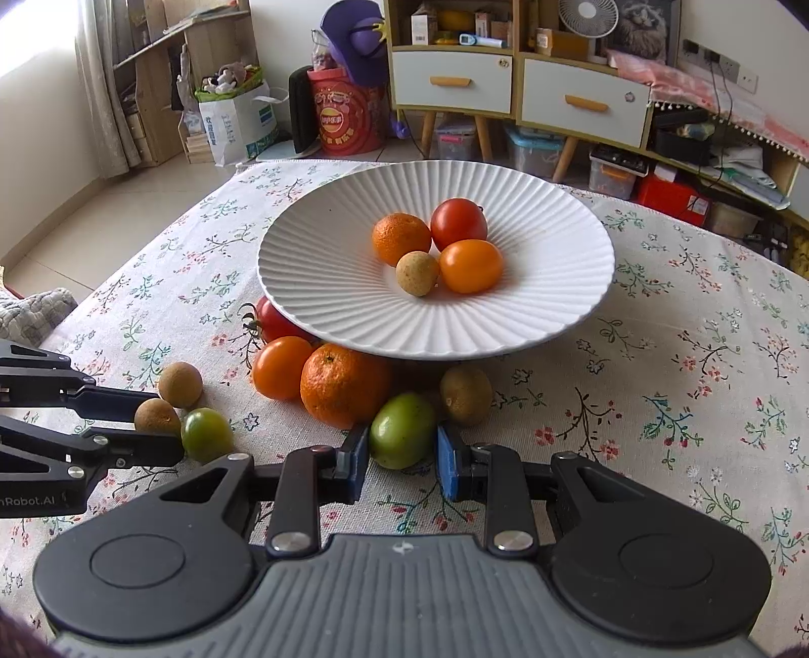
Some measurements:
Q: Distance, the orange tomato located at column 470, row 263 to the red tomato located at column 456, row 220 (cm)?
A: Roughly 3.6 centimetres.
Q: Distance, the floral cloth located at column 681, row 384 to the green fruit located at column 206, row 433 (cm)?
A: Roughly 25.4 centimetres.
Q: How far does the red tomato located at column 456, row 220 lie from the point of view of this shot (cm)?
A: Its depth is about 22.1 centimetres.
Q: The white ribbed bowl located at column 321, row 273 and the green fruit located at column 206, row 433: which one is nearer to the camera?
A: The green fruit, I think.
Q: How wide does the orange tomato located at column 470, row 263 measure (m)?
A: I'd estimate 0.036 metres.
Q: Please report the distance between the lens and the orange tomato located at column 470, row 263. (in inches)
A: I'd estimate 8.0 inches.
